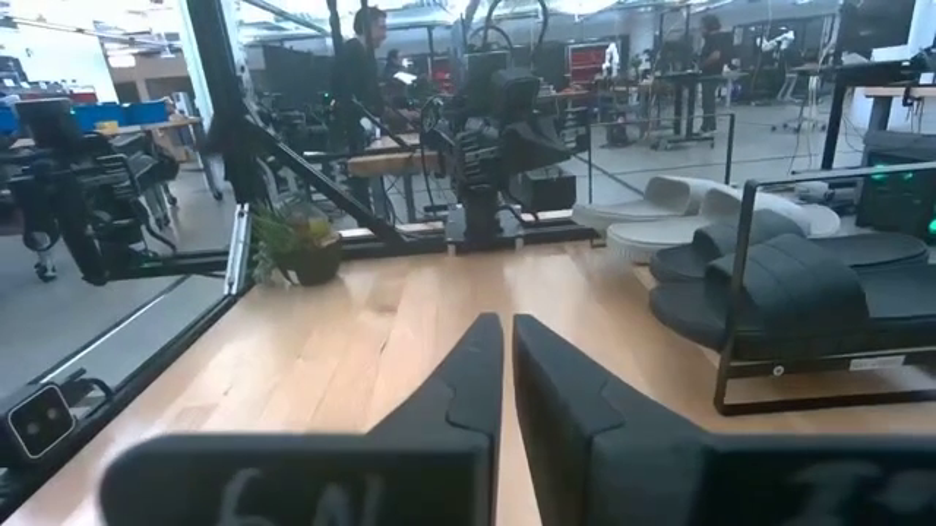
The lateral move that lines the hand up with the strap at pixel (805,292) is 0.22 m right.
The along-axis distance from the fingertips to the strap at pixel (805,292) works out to 0.20 m.
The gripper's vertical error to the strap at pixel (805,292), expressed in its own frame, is 0.08 m down.
